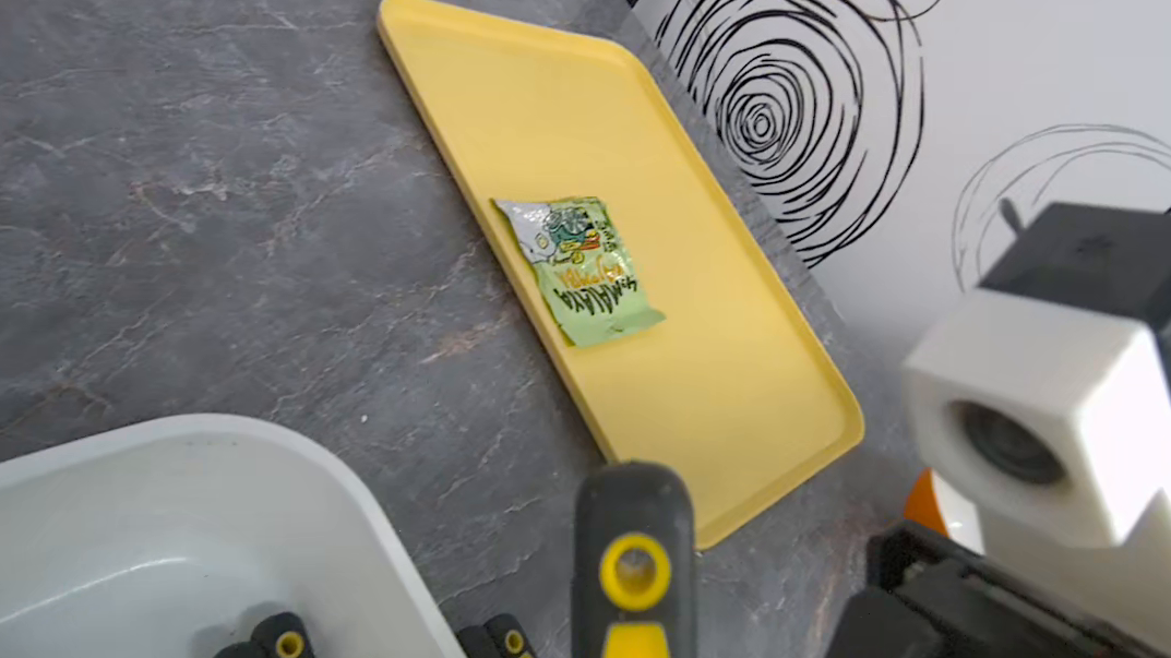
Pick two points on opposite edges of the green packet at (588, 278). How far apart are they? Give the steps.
True size ≈ 9.2 cm
Endpoints: (550, 202), (619, 339)
Size in the image = √((619 - 550)² + (339 - 202)²) = 153 px
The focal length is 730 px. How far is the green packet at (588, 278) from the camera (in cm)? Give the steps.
Distance from the camera = focal length · true size / size in the image = 730 · 9.2 / 153 = 43.9 cm
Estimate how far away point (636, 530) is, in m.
0.09
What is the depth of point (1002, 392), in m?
0.11
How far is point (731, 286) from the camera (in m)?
0.56
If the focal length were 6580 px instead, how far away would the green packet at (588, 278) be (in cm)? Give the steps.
Distance from the camera = focal length · true size / size in the image = 6580 · 9.2 / 153 = 395.7 cm
